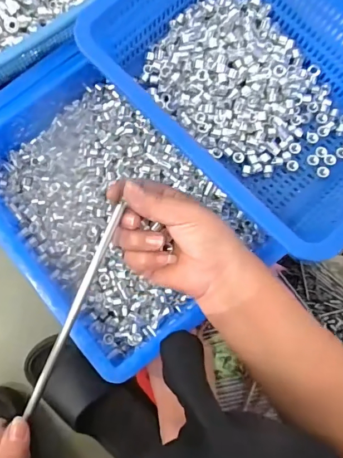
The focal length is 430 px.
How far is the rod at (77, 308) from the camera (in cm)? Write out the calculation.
Edges: (123, 201), (25, 420)
Real span ≈ 20.1 cm
Span in pixels = √((123 - 25)² + (420 - 201)²) = 240 px
Distance from the camera = focal length · real span / span in pixels = 430 · 20.1 / 240 = 36.0 cm
